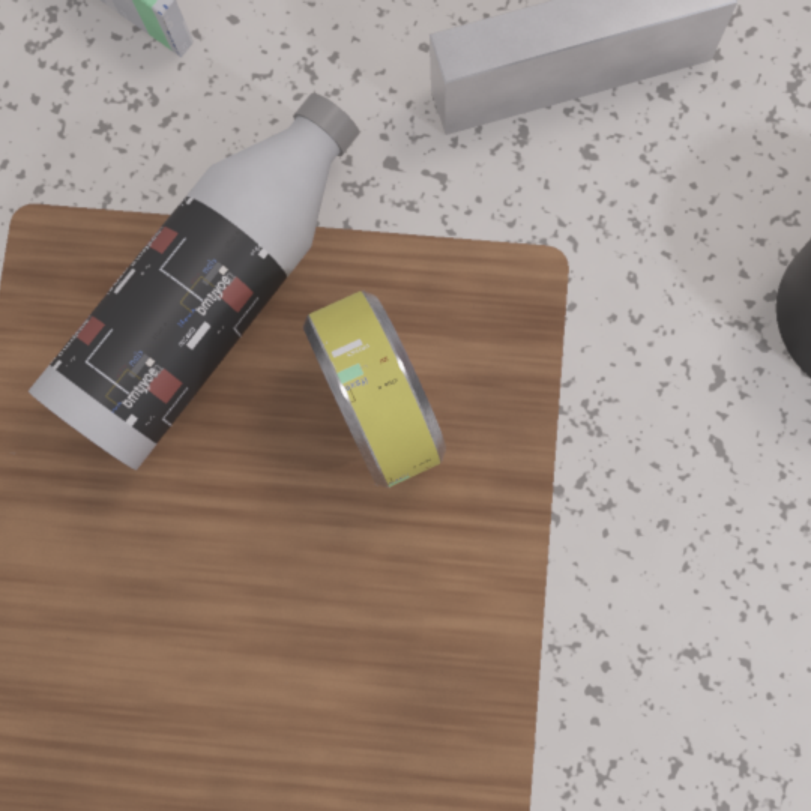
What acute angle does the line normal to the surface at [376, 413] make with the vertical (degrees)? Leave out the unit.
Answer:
25
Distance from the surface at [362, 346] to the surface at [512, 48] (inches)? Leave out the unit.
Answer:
6
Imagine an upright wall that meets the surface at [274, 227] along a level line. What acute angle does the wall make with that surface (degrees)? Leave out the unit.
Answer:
51
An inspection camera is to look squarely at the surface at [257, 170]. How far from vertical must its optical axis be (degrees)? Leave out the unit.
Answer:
25
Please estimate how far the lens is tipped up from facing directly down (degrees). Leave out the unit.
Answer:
11
